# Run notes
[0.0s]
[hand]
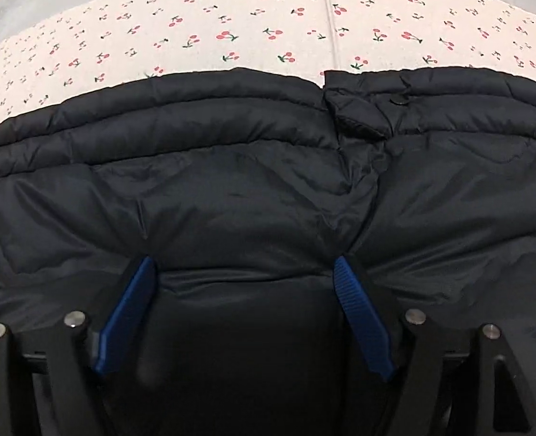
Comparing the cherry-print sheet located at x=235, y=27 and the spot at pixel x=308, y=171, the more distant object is the cherry-print sheet located at x=235, y=27.
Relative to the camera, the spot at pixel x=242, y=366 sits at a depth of 10 cm.
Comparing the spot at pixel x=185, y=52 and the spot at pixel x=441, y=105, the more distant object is the spot at pixel x=185, y=52.
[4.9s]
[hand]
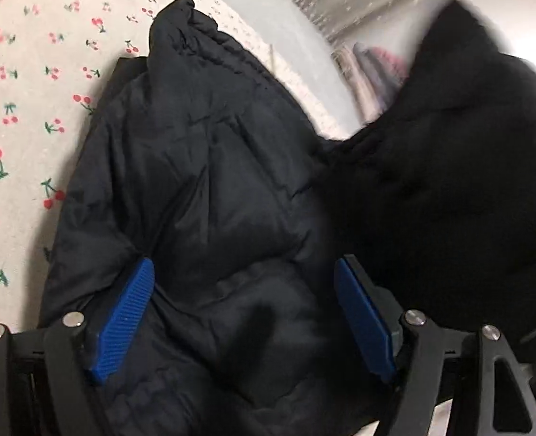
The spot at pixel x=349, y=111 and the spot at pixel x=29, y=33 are 94 cm apart.
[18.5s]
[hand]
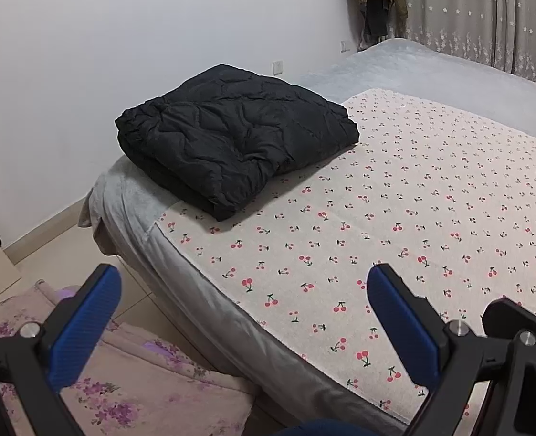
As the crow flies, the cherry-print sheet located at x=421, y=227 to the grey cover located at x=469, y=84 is 89 cm.
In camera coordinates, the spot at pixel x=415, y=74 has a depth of 94 cm.
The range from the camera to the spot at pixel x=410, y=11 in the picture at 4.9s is 194 cm.
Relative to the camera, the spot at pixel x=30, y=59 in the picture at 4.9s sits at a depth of 12 cm.
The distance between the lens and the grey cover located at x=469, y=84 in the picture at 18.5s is 84 cm.
